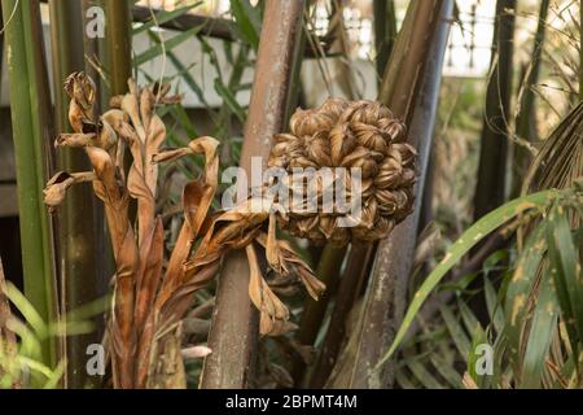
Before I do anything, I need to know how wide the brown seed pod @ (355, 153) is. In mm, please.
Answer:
Around 266 millimeters, I'd say.
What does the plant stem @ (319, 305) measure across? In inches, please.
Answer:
Probably around 2 inches.
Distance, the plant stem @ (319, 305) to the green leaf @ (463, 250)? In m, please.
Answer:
I'd say 1.42 meters.
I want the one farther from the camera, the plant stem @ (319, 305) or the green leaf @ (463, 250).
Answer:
The plant stem lies farther out.
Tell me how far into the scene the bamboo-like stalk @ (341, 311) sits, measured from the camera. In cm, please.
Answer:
Approximately 398 centimeters.
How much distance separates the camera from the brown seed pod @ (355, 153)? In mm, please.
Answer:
Approximately 2752 millimeters.
